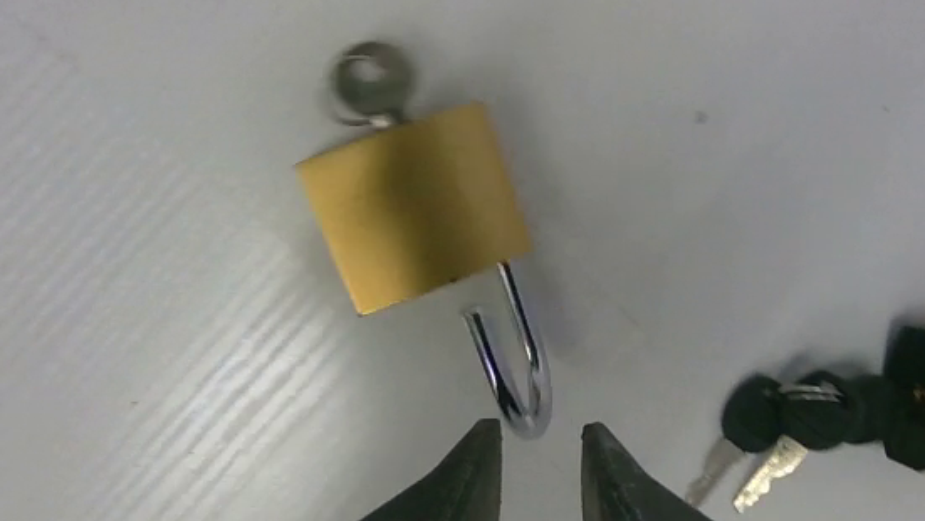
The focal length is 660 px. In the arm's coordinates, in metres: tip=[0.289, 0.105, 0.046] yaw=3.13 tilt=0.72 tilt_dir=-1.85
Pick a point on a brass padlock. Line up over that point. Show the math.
Brass padlock: at (412, 199)
Going straight down, the gripper lands at: (508, 392)
Offset right in the picture: about -0.026 m
Offset up in the picture: about 0.054 m
Picture right, in the arm's axes = (cos(yaw), sin(yaw)) = (cos(3.13), sin(3.13)) = (-1.000, 0.012)
Picture up, in the arm's axes = (-sin(yaw), cos(yaw)) = (-0.012, -1.000)
Move = offset right * picture right + offset up * picture up = -0.026 * (-1.000, 0.012) + 0.054 * (-0.012, -1.000) = (0.025, -0.054) m
Goal = tip + move = (0.289, 0.105) + (0.025, -0.054) = (0.314, 0.051) m
Length of the move = sqrt(0.025^2 + (-0.054)^2) = 0.060 m
Lined up before moving (within 0.02 m)? 0.060 >= 0.02, so no
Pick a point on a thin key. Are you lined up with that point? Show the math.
Thin key: at (789, 454)
Going straight down, the gripper lands at: (508, 392)
Offset right in the picture: about 0.090 m
Offset up in the picture: about -0.024 m
Picture right, in the arm's axes = (cos(yaw), sin(yaw)) = (cos(3.13), sin(3.13)) = (-1.000, 0.012)
Picture up, in the arm's axes = (-sin(yaw), cos(yaw)) = (-0.012, -1.000)
Move = offset right * picture right + offset up * picture up = 0.090 * (-1.000, 0.012) + (-0.024) * (-0.012, -1.000) = (-0.090, 0.025) m
Goal = tip + move = (0.289, 0.105) + (-0.090, 0.025) = (0.199, 0.130) m
Length of the move = sqrt((-0.090)^2 + 0.025^2) = 0.093 m
Lined up (within 0.02 m)? 0.093 >= 0.02, so no
